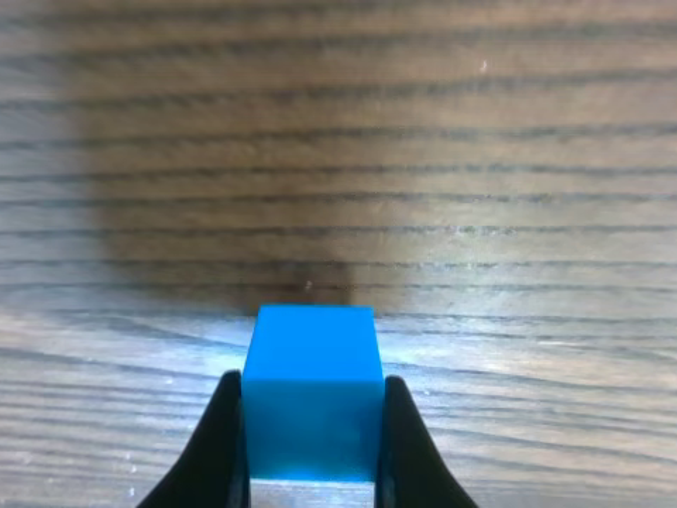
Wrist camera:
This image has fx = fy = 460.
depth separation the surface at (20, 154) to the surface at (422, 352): 1.0 inches
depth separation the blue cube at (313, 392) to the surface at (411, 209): 1.0 inches
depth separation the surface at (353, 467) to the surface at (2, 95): 1.1 inches
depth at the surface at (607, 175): 4.3 inches
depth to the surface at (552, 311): 4.8 inches
